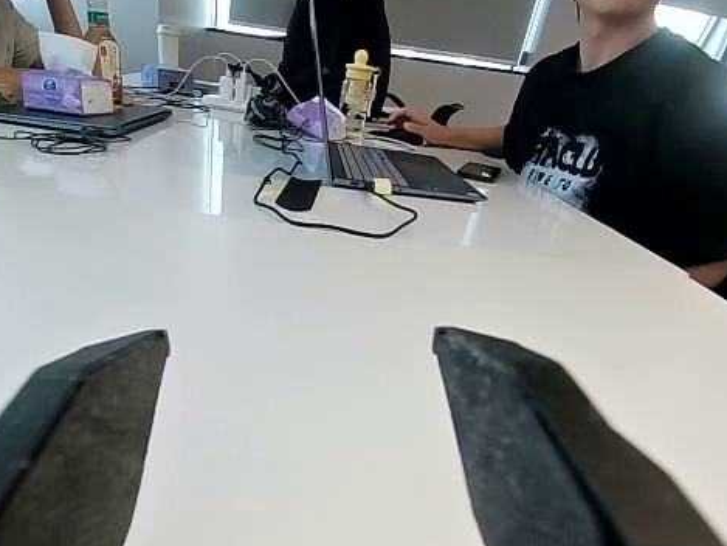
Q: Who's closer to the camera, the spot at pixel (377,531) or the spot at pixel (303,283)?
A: Of the two, the spot at pixel (377,531) and the spot at pixel (303,283), the one nearest the camera is the spot at pixel (377,531).
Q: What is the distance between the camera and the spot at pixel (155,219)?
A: The range from the camera to the spot at pixel (155,219) is 472 mm.
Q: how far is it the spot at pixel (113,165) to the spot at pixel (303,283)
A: The Euclidean distance from the spot at pixel (113,165) to the spot at pixel (303,283) measures 399 mm.
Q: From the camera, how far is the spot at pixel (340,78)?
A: Relative to the camera, the spot at pixel (340,78) sits at a depth of 1263 mm.
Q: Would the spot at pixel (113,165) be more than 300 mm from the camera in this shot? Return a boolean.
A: True
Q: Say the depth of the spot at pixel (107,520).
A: The spot at pixel (107,520) has a depth from the camera of 67 mm.
